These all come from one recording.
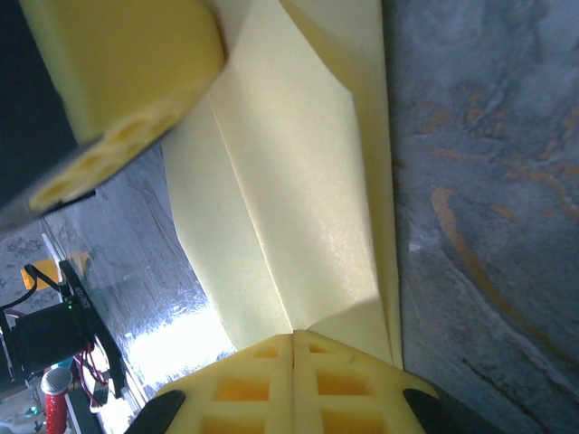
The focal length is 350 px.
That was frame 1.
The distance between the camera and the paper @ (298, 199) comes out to 7.7cm.
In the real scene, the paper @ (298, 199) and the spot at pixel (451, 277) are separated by 3.4cm, point to point.
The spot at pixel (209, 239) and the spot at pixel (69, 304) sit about 36.8cm from each other.
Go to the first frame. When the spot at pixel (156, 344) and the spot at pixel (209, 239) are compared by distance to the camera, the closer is the spot at pixel (209, 239).
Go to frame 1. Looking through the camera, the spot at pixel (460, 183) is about 5.3cm away.
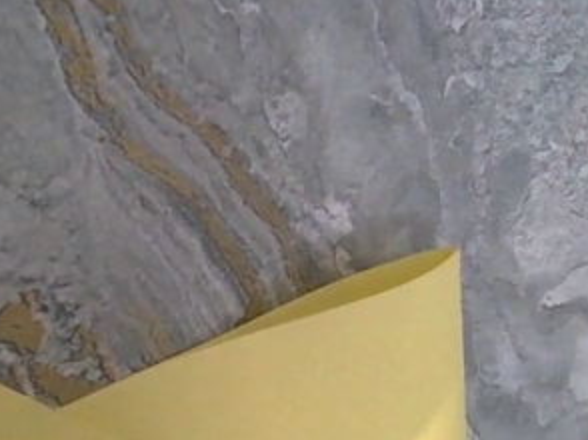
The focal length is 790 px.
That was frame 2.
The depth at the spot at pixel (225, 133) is 9.0cm.
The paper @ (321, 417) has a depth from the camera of 10.2cm.
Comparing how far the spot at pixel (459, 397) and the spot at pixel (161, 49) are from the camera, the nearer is the spot at pixel (161, 49).
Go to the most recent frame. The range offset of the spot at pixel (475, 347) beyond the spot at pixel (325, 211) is 2.7cm.
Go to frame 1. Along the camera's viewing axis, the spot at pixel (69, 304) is 39.4cm out.
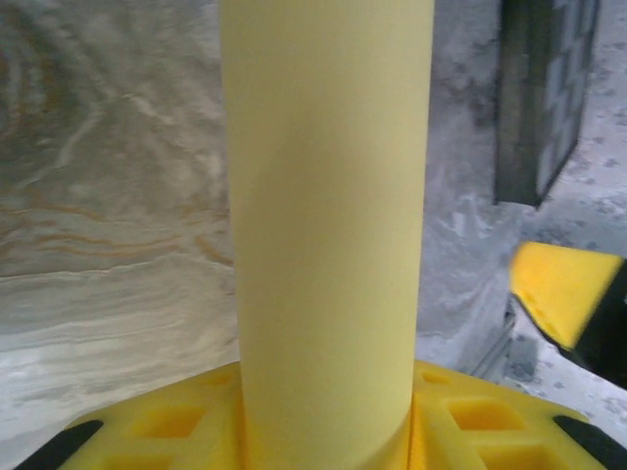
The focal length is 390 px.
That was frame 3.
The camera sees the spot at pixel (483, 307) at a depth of 46.0cm.
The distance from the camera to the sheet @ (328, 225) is 5.7cm.
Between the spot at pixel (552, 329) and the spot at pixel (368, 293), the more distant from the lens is the spot at pixel (552, 329).
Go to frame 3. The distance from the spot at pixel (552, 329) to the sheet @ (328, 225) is 20.6cm.
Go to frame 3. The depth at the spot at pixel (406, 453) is 7.4cm.
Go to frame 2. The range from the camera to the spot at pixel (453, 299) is 11.8cm.
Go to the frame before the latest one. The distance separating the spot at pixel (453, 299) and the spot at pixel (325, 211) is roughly 2.8cm.
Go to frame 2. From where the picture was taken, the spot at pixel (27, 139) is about 7.3cm away.
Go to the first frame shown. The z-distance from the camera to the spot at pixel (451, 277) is 5.8cm.
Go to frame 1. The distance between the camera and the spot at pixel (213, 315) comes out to 13.7cm.
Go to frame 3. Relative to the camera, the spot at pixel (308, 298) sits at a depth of 5.9cm.
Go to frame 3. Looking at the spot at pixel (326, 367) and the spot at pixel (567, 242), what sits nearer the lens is the spot at pixel (326, 367).
